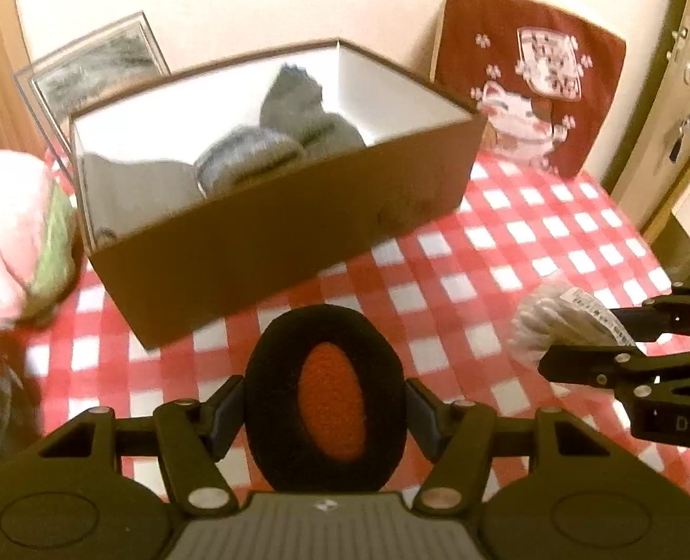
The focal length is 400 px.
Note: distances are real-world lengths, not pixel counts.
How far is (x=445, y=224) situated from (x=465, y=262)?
5.4 centimetres

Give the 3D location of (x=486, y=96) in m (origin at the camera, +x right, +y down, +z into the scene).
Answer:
(0.180, -0.230, 0.436)

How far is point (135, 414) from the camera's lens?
0.253 m

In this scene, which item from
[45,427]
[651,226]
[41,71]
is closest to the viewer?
[45,427]

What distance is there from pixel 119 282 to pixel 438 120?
0.333 meters

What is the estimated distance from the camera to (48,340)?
0.278 metres

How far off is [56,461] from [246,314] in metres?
0.259

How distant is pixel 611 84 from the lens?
35.7 cm

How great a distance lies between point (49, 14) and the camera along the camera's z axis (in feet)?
1.185

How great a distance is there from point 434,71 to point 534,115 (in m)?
0.137

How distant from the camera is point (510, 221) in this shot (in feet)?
1.354

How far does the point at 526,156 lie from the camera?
47.6cm

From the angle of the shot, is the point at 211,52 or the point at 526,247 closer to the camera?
the point at 526,247

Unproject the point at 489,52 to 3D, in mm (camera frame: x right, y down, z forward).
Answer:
(174, -271, 394)

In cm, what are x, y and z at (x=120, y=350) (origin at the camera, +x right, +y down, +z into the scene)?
(-18.3, 5.7, 28.3)

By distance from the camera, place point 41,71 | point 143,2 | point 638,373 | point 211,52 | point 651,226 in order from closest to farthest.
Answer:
point 638,373
point 41,71
point 143,2
point 211,52
point 651,226

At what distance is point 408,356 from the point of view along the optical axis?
0.994ft

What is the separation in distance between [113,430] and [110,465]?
0.016 meters

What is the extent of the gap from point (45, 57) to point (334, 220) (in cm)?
40.3

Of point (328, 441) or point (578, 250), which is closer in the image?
point (328, 441)

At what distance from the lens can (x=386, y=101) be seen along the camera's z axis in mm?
436

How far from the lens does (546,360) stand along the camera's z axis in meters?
0.174

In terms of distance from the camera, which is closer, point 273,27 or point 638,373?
point 638,373
